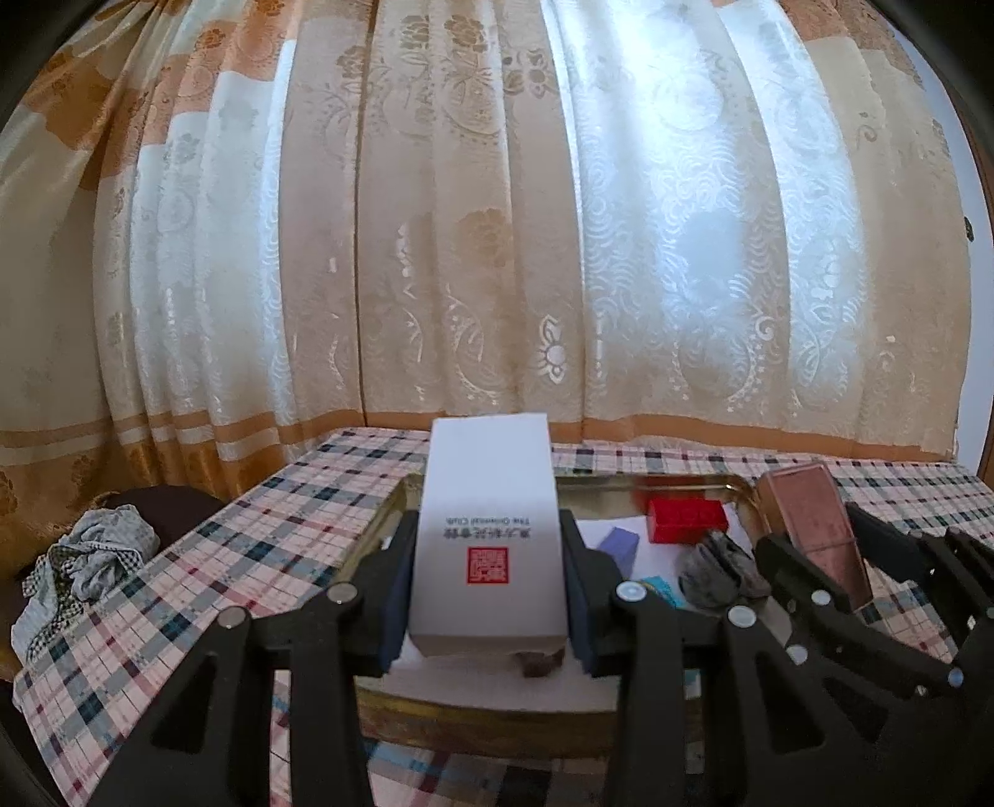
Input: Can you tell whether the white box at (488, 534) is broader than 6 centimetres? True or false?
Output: False
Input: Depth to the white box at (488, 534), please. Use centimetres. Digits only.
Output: 10.1
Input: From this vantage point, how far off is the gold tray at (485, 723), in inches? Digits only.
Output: 4.4
